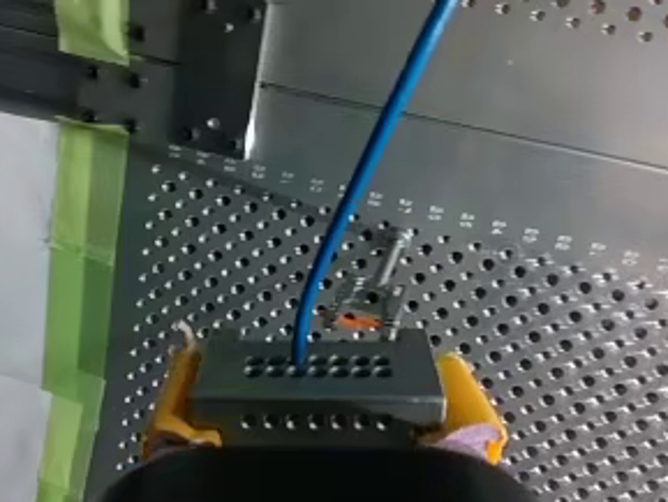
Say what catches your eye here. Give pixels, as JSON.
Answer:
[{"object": "connector", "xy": [317, 368]}]

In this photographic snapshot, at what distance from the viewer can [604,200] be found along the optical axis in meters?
0.43

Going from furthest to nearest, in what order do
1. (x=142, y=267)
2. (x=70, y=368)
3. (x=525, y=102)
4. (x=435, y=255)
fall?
(x=70, y=368) → (x=142, y=267) → (x=435, y=255) → (x=525, y=102)

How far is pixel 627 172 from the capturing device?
42.3cm

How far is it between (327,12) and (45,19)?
0.20 meters

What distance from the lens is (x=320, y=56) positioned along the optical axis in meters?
0.44

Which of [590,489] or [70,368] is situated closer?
[590,489]

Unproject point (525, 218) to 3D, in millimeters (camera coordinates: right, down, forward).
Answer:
(119, -20, 440)

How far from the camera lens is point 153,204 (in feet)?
1.58

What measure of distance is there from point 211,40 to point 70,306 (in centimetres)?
22.4

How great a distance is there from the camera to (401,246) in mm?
450

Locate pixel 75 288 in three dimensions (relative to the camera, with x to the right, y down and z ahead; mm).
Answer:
(-192, 27, 510)

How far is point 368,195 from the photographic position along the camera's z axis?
455mm

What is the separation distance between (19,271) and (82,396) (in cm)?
10.7

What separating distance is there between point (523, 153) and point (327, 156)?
122 millimetres

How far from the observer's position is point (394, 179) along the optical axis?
0.45 m

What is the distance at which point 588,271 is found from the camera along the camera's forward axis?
1.448ft

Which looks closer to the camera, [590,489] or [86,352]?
[590,489]
